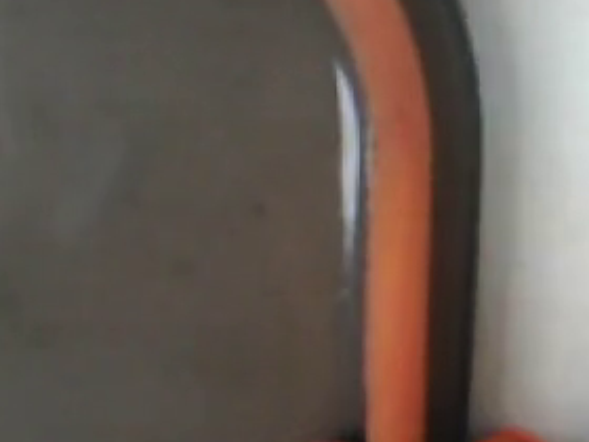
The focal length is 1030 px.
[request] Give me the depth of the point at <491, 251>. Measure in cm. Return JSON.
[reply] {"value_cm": 11.1}
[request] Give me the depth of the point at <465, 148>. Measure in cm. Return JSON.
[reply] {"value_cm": 10.5}
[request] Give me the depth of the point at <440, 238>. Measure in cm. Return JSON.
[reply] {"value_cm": 10.5}
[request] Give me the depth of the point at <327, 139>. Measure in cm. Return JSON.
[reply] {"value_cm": 10.4}
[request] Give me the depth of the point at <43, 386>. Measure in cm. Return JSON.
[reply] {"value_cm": 12.0}
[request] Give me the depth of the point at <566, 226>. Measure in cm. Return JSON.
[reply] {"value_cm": 10.9}
